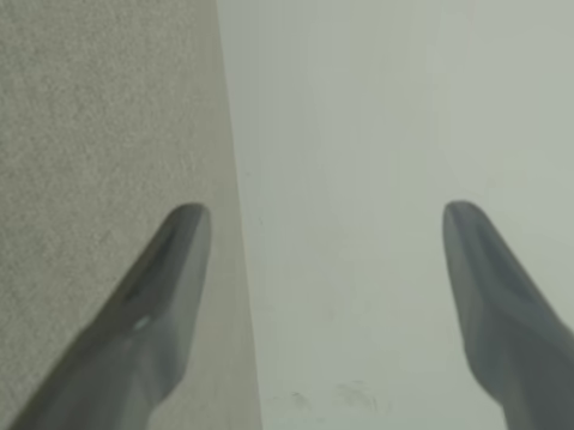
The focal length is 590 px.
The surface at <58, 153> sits 20.1 cm from the camera.
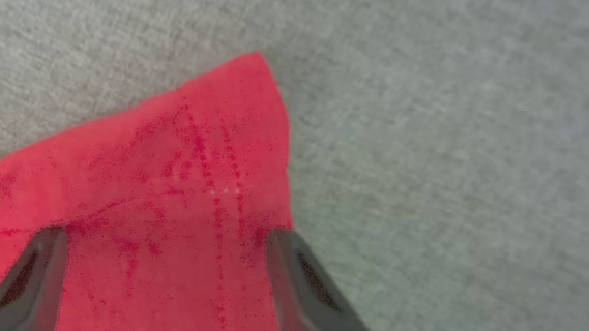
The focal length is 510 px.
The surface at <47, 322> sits 7.8 cm from the camera.
